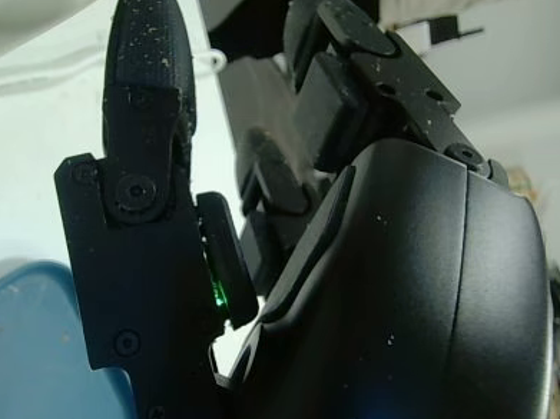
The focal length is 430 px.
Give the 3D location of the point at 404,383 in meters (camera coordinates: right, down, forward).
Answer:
(0.017, 0.025, 0.061)

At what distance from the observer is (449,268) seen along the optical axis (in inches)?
2.77

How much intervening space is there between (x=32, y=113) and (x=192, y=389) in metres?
0.26

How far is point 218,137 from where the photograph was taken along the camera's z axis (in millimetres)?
493

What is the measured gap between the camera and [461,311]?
0.221 feet

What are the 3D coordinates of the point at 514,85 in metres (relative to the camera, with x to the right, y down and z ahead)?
(1.904, -1.007, 3.762)

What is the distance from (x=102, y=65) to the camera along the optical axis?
32.9cm

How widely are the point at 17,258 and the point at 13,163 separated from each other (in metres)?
0.06

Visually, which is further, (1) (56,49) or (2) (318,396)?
(1) (56,49)

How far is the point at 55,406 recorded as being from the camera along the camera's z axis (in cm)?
23.8

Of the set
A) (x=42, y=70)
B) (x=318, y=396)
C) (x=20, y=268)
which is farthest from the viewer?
(x=42, y=70)

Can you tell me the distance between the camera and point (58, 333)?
249 mm

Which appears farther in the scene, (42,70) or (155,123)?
(42,70)

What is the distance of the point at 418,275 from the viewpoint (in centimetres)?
6.8

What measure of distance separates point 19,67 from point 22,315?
0.15m

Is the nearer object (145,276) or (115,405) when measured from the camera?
(145,276)

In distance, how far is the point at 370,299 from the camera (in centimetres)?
6.5

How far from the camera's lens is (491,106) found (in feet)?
12.55

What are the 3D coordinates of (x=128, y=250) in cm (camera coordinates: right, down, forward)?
(-2.6, 0.7, 7.2)

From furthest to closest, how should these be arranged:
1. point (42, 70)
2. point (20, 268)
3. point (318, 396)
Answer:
point (42, 70) > point (20, 268) > point (318, 396)

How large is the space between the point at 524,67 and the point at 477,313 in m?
4.29

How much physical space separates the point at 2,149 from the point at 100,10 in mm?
157
